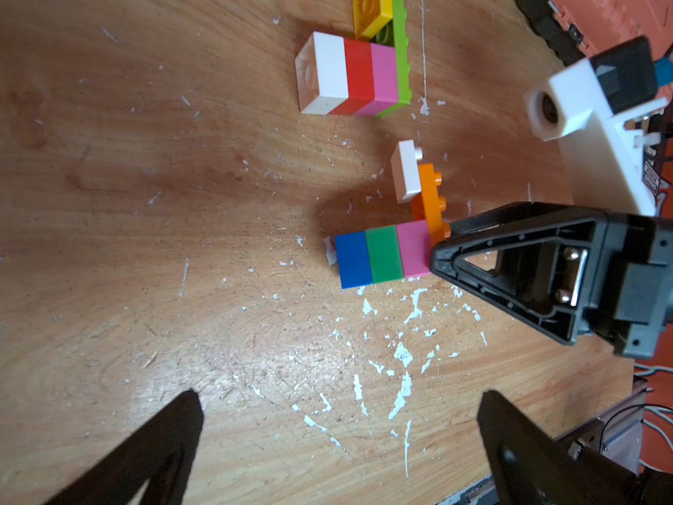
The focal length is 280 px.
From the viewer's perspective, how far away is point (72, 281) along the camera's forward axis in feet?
0.457

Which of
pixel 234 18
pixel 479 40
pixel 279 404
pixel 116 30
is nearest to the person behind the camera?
pixel 116 30

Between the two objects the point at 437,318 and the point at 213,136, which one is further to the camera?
the point at 437,318

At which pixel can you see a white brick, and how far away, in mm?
(405,176), 176 mm

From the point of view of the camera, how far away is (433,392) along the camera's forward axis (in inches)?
10.45

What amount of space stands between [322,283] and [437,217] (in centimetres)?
8.8

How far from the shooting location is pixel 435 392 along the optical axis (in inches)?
10.50

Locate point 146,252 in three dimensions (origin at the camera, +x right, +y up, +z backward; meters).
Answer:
(-0.102, 0.000, -0.152)

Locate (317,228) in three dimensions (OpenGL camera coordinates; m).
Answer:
(-0.013, 0.016, -0.197)

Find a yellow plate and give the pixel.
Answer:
(372, 15)

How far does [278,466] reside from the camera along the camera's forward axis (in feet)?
0.652

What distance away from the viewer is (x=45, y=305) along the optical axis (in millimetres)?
135

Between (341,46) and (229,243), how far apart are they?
12.7 centimetres

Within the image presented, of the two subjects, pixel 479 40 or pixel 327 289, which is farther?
pixel 479 40

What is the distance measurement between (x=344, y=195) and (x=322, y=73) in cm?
7.5

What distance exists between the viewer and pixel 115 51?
0.454 feet

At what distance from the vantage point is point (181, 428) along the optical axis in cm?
8.8

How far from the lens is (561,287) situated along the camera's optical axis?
0.162m

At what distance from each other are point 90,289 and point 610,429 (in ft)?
2.274
